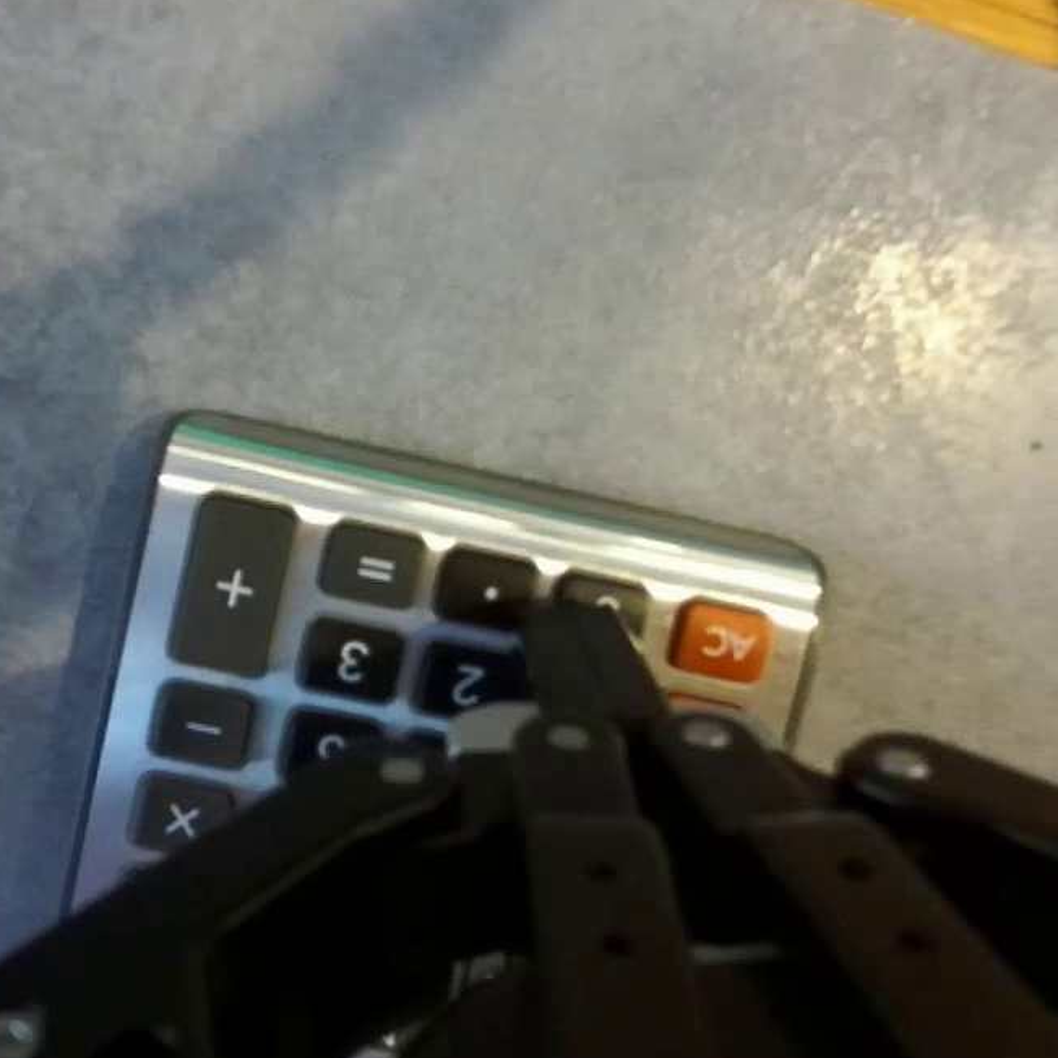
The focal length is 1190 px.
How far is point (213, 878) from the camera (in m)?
0.10
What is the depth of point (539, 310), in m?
0.18
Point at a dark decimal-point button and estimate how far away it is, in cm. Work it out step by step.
Pixel: (489, 588)
Endpoints: (439, 579), (531, 597)
Size in the image = sqrt((531 - 439)^2 + (597 - 579)^2) = 94 px
Physical size ≈ 1.4 cm
Depth = focal length * physical size / size in the image = 1190 * 1.4 / 94 = 17.7 cm
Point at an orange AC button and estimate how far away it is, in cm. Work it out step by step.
Pixel: (719, 643)
Endpoints: (671, 631), (772, 651)
Size in the image = sqrt((772 - 671)^2 + (651 - 631)^2) = 103 px
Physical size ≈ 1.6 cm
Depth = focal length * physical size / size in the image = 1190 * 1.6 / 103 = 18.5 cm
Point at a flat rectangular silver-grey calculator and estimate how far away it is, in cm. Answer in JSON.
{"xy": [411, 628], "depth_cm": 17.5}
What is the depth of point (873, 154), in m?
0.18
